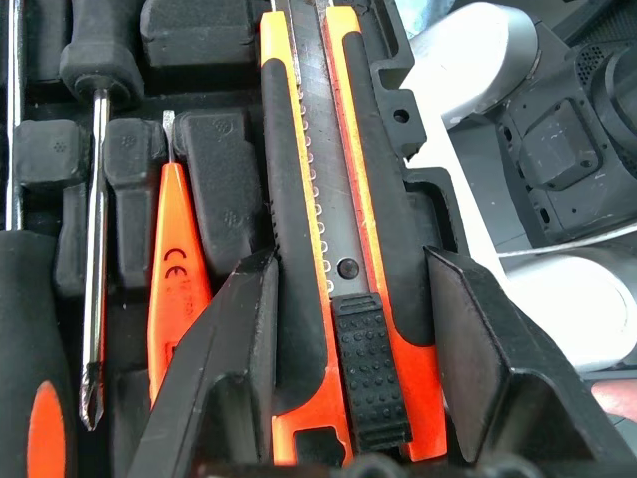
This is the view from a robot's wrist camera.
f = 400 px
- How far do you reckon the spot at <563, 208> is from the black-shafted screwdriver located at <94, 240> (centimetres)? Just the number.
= 30.7
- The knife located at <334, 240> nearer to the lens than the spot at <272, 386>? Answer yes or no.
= no
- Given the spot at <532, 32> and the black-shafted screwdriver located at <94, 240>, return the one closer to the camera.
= black-shafted screwdriver located at <94, 240>
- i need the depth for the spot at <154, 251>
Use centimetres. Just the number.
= 10.5
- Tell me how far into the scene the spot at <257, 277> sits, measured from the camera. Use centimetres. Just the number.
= 9.0
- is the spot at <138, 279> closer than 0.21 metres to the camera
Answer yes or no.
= yes
